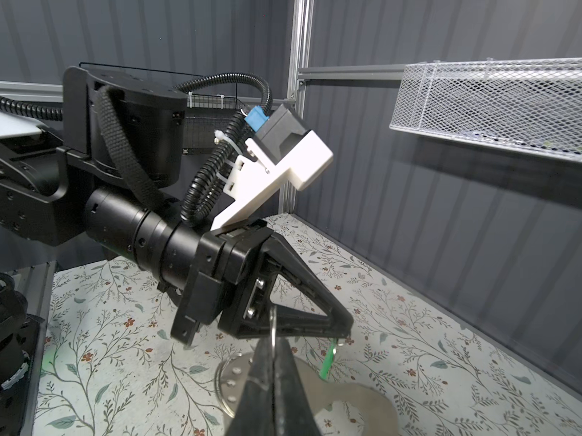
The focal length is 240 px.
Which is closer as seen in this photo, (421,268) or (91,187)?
(91,187)

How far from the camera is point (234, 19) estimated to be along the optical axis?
2.138ft

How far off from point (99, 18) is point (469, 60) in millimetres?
759

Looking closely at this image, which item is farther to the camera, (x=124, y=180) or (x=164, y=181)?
(x=164, y=181)

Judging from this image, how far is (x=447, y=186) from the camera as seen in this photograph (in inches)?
22.11

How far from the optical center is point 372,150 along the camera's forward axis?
0.683m

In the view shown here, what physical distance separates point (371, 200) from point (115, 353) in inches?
26.32

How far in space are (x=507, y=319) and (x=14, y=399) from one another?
0.848 meters

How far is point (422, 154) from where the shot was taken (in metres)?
0.587

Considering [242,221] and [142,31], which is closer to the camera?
[242,221]

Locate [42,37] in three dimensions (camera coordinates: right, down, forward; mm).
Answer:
(-499, -340, 448)

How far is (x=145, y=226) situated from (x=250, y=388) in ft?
0.455

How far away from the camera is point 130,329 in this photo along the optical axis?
1.467 feet

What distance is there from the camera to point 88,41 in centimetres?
49.0

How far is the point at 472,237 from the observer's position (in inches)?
21.49

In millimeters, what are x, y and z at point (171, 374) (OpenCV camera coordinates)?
(-194, 236, 387)

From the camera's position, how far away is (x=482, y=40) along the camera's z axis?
465mm
